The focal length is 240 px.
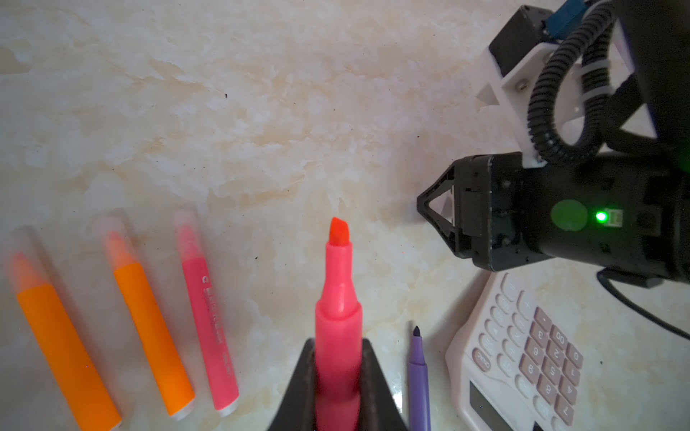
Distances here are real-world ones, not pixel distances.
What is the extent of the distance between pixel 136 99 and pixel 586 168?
313 millimetres

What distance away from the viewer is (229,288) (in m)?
0.184

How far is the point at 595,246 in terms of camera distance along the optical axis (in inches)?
4.54

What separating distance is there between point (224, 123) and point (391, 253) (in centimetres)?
18.8

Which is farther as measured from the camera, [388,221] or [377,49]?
[377,49]

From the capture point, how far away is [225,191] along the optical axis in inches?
7.94

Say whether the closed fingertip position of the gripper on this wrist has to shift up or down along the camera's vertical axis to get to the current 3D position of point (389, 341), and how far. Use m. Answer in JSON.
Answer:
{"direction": "down", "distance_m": 0.049}

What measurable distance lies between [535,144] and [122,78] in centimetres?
30.3

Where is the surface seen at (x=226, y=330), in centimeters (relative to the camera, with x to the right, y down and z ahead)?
(-8.0, 7.8, 17.6)

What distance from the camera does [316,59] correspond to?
0.262 meters

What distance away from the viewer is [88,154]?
7.22 inches

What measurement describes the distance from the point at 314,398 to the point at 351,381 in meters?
0.013

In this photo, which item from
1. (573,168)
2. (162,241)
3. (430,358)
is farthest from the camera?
(430,358)

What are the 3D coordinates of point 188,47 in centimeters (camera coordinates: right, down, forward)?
(-13.9, -14.8, 22.8)

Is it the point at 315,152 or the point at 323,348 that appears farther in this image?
the point at 315,152

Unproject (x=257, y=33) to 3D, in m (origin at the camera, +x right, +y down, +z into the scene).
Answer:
(-0.081, -0.176, 0.251)

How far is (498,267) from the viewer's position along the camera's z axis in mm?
145

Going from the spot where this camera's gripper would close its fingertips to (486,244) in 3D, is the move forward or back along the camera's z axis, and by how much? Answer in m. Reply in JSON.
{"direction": "forward", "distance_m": 0.049}

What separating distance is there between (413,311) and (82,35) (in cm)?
36.3

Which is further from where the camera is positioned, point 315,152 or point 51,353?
point 315,152

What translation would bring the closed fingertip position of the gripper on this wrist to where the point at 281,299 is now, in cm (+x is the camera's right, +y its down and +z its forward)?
(-4.2, 1.1, 9.7)

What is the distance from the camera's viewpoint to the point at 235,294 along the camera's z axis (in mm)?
183

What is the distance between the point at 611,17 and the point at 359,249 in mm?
191

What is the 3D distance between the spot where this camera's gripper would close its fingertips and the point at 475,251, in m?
0.110

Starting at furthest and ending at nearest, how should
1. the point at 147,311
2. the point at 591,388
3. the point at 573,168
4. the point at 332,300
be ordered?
the point at 591,388 → the point at 147,311 → the point at 573,168 → the point at 332,300

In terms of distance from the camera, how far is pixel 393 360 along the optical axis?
0.201m

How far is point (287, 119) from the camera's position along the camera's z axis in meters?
0.235
